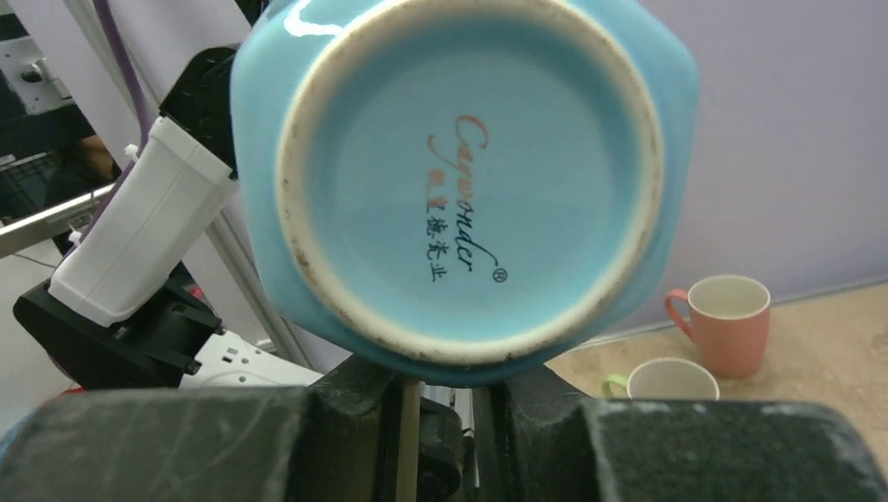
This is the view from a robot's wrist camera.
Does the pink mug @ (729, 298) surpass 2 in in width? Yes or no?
Yes.
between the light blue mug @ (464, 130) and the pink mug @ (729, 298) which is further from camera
The pink mug.
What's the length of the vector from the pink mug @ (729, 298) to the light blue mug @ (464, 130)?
22.7 in.
